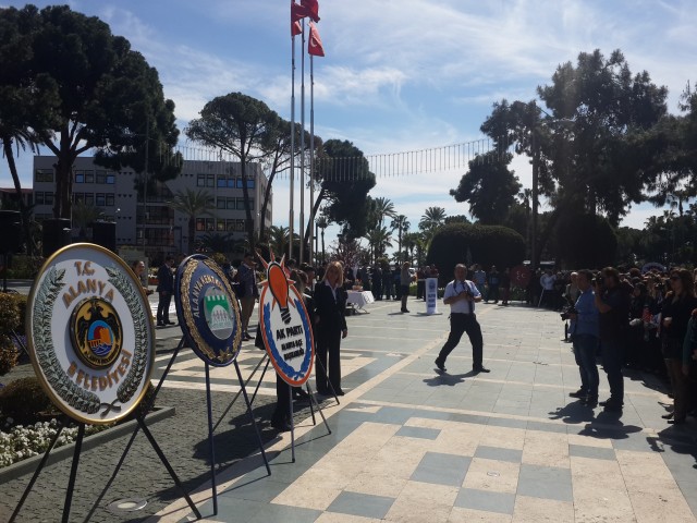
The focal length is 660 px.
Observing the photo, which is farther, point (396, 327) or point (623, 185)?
point (623, 185)

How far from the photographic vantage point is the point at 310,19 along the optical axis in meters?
21.1

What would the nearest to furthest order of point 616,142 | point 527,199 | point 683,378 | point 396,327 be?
point 683,378
point 396,327
point 616,142
point 527,199

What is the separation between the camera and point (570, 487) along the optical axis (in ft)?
17.0

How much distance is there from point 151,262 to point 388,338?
53886 mm

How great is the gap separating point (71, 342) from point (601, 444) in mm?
5213

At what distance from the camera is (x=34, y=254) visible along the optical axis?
40.9m

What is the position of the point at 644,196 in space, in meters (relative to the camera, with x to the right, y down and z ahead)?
(16.84, -3.69, 37.31)

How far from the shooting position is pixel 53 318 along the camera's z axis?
3.35m

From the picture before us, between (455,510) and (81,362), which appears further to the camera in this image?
(455,510)

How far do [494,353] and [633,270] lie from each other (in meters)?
3.30

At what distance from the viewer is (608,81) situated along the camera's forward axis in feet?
128

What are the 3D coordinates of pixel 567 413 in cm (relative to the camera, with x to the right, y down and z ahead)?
(262, 181, 781)

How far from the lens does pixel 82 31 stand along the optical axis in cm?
3359

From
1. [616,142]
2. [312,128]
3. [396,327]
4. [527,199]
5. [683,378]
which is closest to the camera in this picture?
[683,378]

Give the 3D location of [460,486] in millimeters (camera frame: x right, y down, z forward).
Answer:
(875, 1762, 5133)

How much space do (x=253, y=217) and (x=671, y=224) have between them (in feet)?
163

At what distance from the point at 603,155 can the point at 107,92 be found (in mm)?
26697

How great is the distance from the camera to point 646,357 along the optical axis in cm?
1121

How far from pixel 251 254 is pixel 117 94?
23329 mm

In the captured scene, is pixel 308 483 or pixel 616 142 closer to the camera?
pixel 308 483

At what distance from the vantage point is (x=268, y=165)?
159 feet

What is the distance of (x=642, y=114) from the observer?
129 feet
